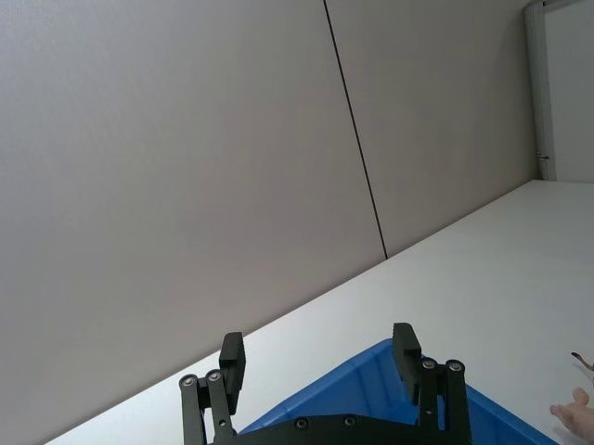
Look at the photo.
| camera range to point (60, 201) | 0.411 metres. |
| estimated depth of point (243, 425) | 0.381 metres. |
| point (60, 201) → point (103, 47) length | 0.182 metres. |
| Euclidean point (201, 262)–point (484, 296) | 0.377 metres. |
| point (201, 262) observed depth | 0.496 metres. |
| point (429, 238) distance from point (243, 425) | 0.453 metres. |
